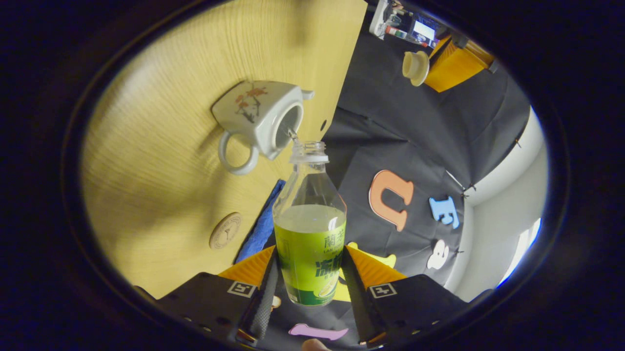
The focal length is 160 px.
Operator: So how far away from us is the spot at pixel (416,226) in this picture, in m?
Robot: Estimated at 0.761 m.
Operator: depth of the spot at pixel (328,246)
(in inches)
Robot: Approximately 4.1 in.
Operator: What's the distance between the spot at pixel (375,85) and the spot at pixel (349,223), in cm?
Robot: Roughly 89.6 cm in a straight line.
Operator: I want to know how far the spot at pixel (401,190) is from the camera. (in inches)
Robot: Close to 33.0 in.
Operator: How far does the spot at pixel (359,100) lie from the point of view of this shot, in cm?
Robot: Maybe 79.3 cm.
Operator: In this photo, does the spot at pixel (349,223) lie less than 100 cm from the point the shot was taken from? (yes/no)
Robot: yes
